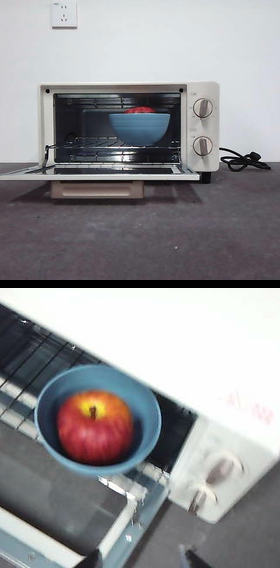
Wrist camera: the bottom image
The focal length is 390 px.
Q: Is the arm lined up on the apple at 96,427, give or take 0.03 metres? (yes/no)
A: No.
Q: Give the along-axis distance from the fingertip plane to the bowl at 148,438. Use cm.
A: The bowl at 148,438 is 24.9 centimetres ahead.
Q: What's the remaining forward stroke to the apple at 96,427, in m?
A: Approx. 0.230 metres.
